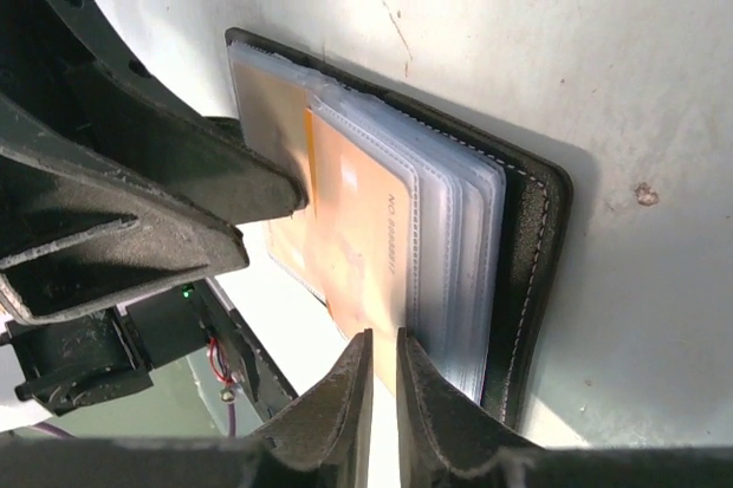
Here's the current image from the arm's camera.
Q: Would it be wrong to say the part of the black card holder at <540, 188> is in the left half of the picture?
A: yes
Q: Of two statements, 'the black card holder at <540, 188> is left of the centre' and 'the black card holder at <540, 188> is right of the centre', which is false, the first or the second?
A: the first
